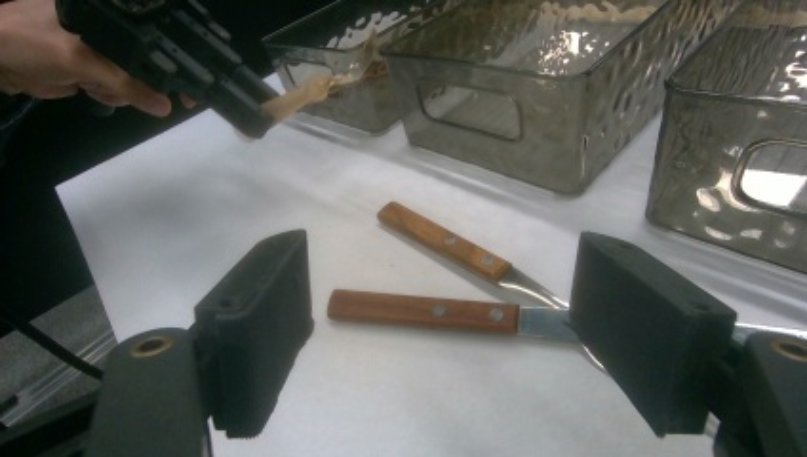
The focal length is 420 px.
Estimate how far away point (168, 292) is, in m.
0.277
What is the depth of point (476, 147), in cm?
27.8
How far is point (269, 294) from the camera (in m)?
0.073
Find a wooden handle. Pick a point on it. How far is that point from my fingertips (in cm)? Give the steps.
Where the fingertips would meet: pixel (435, 252), depth ≈ 11.2 cm
Wooden handle: pixel (360, 307), depth ≈ 21.2 cm
Forward = object depth - fingertip depth = 21.2 - 11.2 = 10.0 cm
Right of the fingertips ≈ -3.0 cm
Down from the fingertips ≈ 3.4 cm
Straight-line distance = √(forward² + right² + down²) = √(10.0² + (-3.0)² + 3.4²) = 11.0 cm
